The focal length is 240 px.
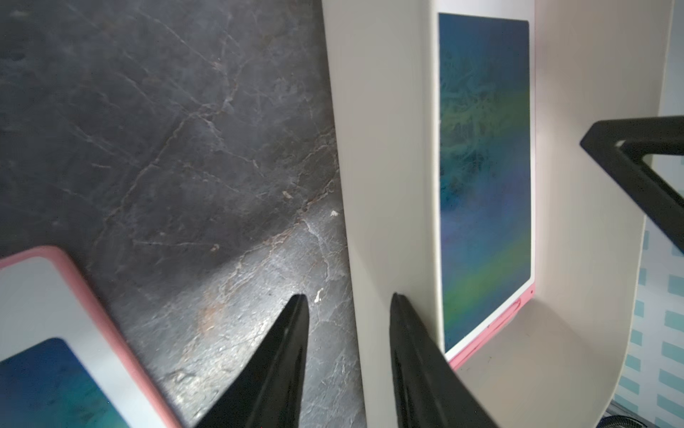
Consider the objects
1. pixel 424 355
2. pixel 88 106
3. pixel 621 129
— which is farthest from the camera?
pixel 621 129

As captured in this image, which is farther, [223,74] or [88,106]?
[223,74]

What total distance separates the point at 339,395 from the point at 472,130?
0.185m

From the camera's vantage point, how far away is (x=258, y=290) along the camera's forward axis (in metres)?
0.122

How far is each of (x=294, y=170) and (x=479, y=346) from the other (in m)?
0.215

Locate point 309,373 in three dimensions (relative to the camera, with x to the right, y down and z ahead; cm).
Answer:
(-2.0, 8.8, 13.7)

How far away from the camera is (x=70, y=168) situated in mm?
88

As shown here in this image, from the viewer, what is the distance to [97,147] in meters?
0.091

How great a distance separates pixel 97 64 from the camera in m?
0.090

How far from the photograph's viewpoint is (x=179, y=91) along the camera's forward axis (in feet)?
0.340

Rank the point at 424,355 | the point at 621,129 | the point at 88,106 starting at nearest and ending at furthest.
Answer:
the point at 424,355, the point at 88,106, the point at 621,129

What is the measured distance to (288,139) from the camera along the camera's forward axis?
0.128 m

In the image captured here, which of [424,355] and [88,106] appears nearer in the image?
[424,355]

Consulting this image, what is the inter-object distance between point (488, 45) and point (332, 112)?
119mm

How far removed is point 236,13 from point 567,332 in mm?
344

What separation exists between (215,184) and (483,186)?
0.180m

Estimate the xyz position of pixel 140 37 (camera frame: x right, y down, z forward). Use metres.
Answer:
(-0.082, -0.065, 0.096)

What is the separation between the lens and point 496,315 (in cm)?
21.8

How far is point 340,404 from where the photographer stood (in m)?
0.148

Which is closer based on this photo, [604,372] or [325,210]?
[325,210]

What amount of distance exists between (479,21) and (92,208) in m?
0.227

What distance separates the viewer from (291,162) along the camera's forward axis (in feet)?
0.423

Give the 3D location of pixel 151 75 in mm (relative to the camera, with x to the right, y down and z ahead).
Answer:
(-79, -52, 99)
